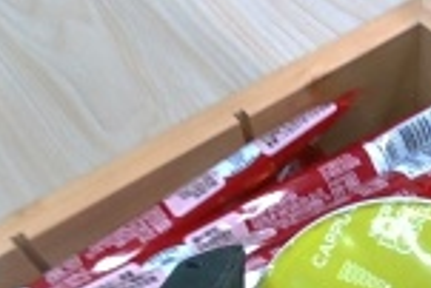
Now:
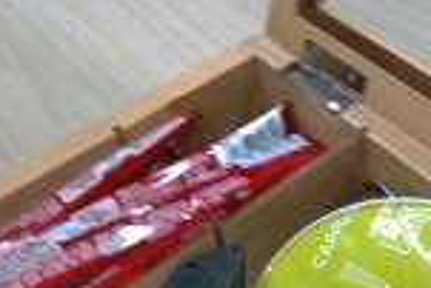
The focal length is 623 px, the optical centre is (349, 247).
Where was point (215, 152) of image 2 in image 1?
[369, 154]
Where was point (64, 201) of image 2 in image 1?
[173, 213]
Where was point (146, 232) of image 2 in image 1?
hidden
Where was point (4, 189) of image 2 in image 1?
[96, 192]
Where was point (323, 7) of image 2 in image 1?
out of view
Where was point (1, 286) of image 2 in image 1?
out of view
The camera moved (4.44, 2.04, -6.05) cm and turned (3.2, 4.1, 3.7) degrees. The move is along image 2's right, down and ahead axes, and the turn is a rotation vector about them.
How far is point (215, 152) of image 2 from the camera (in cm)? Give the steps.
Match in image 1: (369, 154)
Lens distortion: small
Corrected for the turn = (369, 154) rotated by (-3.2, -4.1, -3.7) degrees = (320, 190)
Disparity in x = 320 - 215 = 105 px
Pixels from centre = 320 - 349 = -29 px
Depth = (focal length * move right - pixels from centre * move ahead) / disparity = (623 * 4.44 - (-29) * (-6.05)) / 105 = (2766.12 - 175.45) / 105 = 2590.67 / 105 = 24.7 cm
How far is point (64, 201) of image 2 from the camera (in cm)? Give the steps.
Match in image 1: (173, 213)
Lens distortion: small
Corrected for the turn = (173, 213) rotated by (-3.2, -4.1, -3.7) degrees = (123, 261)
Disparity in y = 261 - 201 = 60 px
Pixels from centre = 261 - 247 = 14 px
Depth = (focal length * move down - pixels from centre * move ahead) / disparity = (623 * 2.04 - 14 * (-6.05)) / 60 = (1270.92 - (-84.7)) / 60 = 1355.62 / 60 = 22.6 cm
